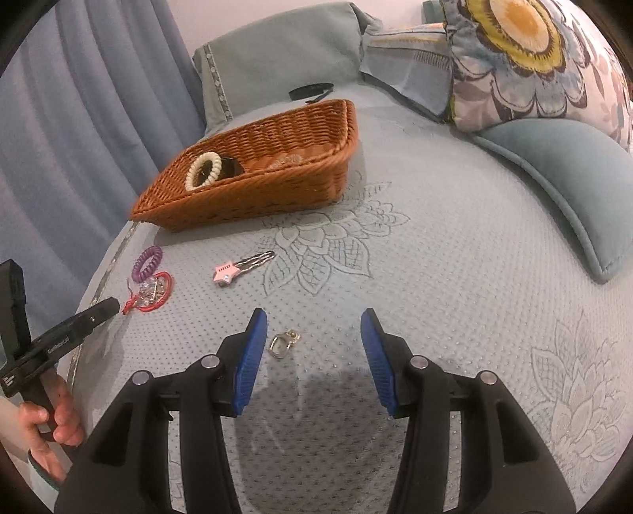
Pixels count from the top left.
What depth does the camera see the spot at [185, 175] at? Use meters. 0.338 m
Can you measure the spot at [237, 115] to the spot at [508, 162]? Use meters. 1.065 m
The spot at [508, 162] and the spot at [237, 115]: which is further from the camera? the spot at [237, 115]
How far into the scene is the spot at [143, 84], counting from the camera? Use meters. 0.535 m
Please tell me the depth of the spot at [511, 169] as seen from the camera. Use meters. 0.225 m
